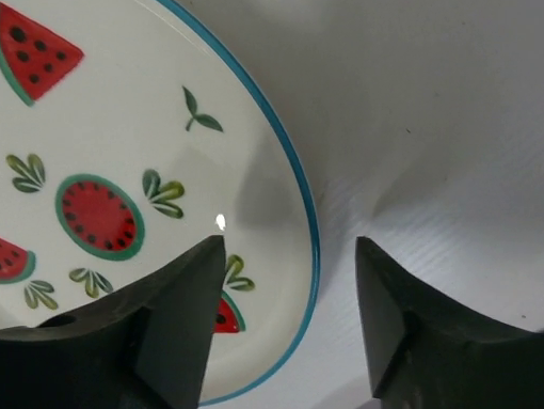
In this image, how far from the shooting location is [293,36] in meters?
0.13

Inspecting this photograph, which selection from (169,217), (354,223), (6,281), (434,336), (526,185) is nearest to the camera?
(434,336)

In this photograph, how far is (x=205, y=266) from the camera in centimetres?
12.1

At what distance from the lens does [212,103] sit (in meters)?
0.15

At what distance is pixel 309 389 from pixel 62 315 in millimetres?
153

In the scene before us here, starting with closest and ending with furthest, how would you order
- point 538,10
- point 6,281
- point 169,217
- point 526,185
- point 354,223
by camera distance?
point 538,10 → point 526,185 → point 354,223 → point 169,217 → point 6,281

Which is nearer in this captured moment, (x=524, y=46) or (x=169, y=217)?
(x=524, y=46)

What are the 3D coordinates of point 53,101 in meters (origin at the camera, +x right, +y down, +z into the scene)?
(-0.083, -0.039, 0.164)

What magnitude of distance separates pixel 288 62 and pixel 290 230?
0.205 ft

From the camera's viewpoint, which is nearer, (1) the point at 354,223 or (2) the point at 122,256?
(1) the point at 354,223

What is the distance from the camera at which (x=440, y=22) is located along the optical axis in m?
0.12

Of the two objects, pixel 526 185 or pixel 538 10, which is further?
pixel 526 185

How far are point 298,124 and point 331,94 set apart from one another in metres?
0.01

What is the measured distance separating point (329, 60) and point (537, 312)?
121 millimetres

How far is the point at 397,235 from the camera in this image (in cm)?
15.2

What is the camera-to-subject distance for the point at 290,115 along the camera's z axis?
14.1 cm

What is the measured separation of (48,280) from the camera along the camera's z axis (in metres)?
0.22

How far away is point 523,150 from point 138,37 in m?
0.13

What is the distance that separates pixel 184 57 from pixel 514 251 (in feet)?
0.43

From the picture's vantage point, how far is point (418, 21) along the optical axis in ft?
0.38

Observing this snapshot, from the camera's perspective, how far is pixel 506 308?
153 mm

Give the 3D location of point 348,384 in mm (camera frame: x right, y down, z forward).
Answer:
(36, 85, 196)

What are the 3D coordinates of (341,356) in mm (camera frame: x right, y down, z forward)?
(32, 68, 189)
